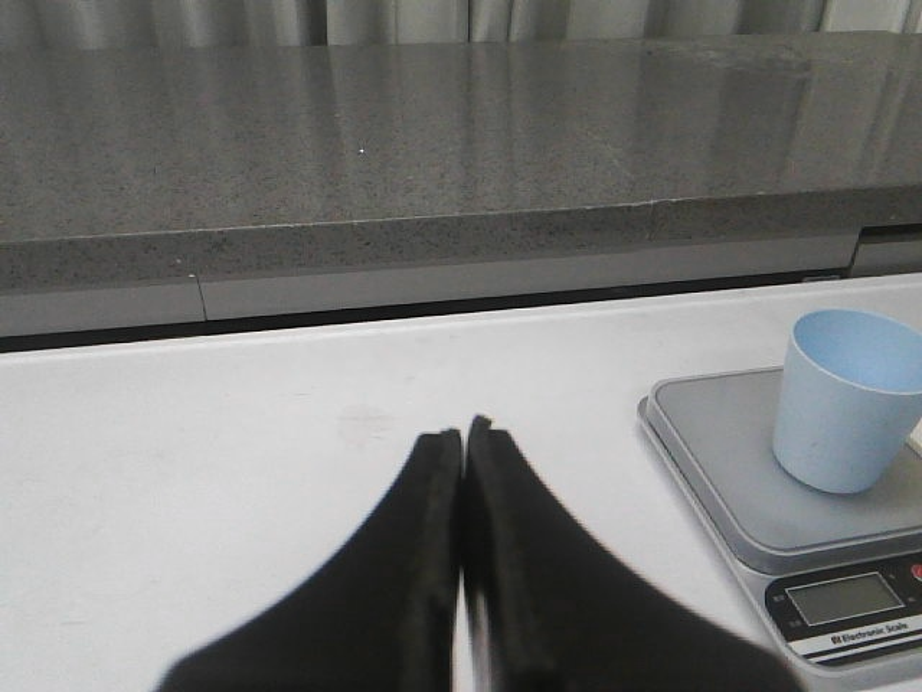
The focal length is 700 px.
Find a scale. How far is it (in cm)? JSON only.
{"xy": [827, 565], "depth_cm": 36.9}
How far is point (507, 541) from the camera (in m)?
0.083
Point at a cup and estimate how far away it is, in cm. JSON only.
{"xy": [850, 404], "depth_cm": 34.6}
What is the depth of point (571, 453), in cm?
47.1
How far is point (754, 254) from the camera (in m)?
0.645
